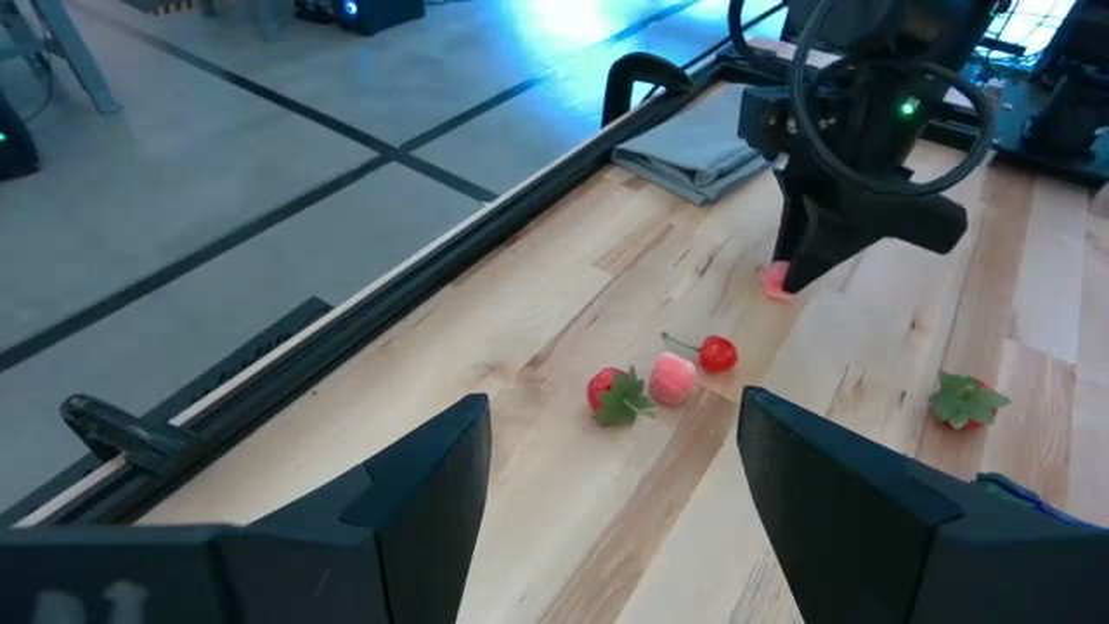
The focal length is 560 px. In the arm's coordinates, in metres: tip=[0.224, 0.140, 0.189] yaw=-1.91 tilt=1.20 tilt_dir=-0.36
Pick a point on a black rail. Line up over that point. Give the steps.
Black rail: at (522, 193)
Spot straight below the gripper: below the picture
Gap right in the picture ≈ -0.035 m
Gap up in the picture ≈ 0.367 m
Picture right, in the arm's axes = (cos(yaw), sin(yaw)) = (cos(-1.91), sin(-1.91)) = (-0.333, -0.943)
Picture up, in the arm's axes = (-sin(yaw), cos(yaw)) = (0.943, -0.333)
Move = gap right × picture right + gap up × picture up = -0.035 × (-0.333, -0.943) + 0.367 × (0.943, -0.333) = (0.358, -0.089) m
New position = tip + move = (0.224, 0.140) + (0.358, -0.089) = (0.582, 0.051) m
Distance to move = √(0.358² + (-0.089)²) = 0.369 m
Lined up before the move (within 0.02 m)? 0.369 ≥ 0.02, so no
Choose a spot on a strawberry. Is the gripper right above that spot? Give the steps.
Strawberry: at (610, 394)
Spot straight below the gripper: below the picture
Gap right in the picture ≈ 0.027 m
Gap up in the picture ≈ 0.145 m
Picture right, in the arm's axes = (cos(yaw), sin(yaw)) = (cos(-1.91), sin(-1.91)) = (-0.333, -0.943)
Picture up, in the arm's axes = (-sin(yaw), cos(yaw)) = (0.943, -0.333)
Move = gap right × picture right + gap up × picture up = 0.027 × (-0.333, -0.943) + 0.145 × (0.943, -0.333) = (0.128, -0.074) m
New position = tip + move = (0.224, 0.140) + (0.128, -0.074) = (0.352, 0.066) m
Distance to move = √(0.128² + (-0.074)²) = 0.148 m
Lined up (within 0.02 m)? 0.148 ≥ 0.02, so no
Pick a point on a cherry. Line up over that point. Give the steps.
Cherry: at (714, 354)
Spot straight below the gripper: below the picture
Gap right in the picture ≈ 0.099 m
Gap up in the picture ≈ 0.188 m
Picture right, in the arm's axes = (cos(yaw), sin(yaw)) = (cos(-1.91), sin(-1.91)) = (-0.333, -0.943)
Picture up, in the arm's axes = (-sin(yaw), cos(yaw)) = (0.943, -0.333)
Move = gap right × picture right + gap up × picture up = 0.099 × (-0.333, -0.943) + 0.188 × (0.943, -0.333) = (0.144, -0.156) m
New position = tip + move = (0.224, 0.140) + (0.144, -0.156) = (0.368, -0.016) m
Distance to move = √(0.144² + (-0.156)²) = 0.212 m
Lined up before the move (within 0.02 m)? 0.212 ≥ 0.02, so no
